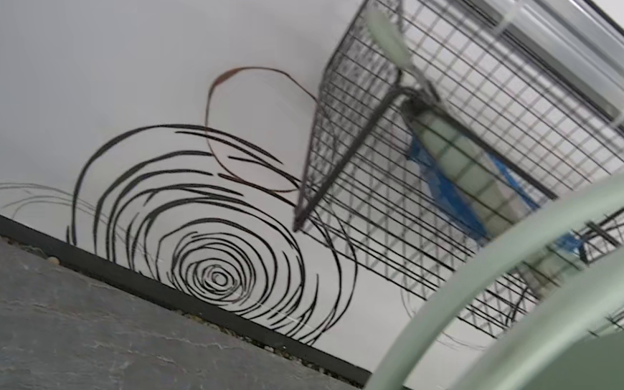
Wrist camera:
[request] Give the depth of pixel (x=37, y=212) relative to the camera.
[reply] 20.7 in
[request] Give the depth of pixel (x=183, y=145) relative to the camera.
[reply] 18.5 in
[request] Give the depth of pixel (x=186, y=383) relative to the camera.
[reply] 18.7 in
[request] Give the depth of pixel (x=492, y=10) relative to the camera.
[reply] 12.4 in
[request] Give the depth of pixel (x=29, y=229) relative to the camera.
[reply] 21.0 in
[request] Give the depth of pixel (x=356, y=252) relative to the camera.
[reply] 20.4 in
